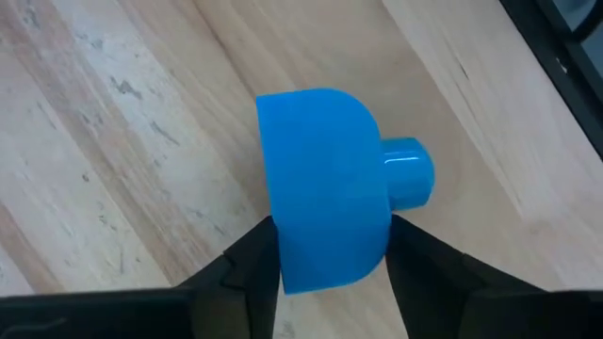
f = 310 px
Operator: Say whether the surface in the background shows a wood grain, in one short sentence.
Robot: Yes, the surface has a visible wood grain.
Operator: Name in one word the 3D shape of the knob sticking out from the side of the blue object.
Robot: Cylinder
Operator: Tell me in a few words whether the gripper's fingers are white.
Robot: No, they are black.
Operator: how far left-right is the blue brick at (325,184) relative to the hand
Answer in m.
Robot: left by 0.003
